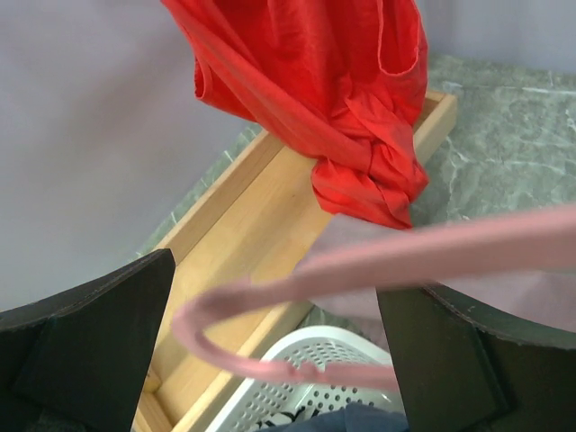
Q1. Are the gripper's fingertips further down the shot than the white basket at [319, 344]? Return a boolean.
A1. False

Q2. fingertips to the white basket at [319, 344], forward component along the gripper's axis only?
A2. 4.6 cm

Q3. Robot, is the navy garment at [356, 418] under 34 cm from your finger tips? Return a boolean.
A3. True

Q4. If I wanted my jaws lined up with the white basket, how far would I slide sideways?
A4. 3.8 cm right

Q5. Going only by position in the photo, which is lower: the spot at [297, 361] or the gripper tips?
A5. The spot at [297, 361]

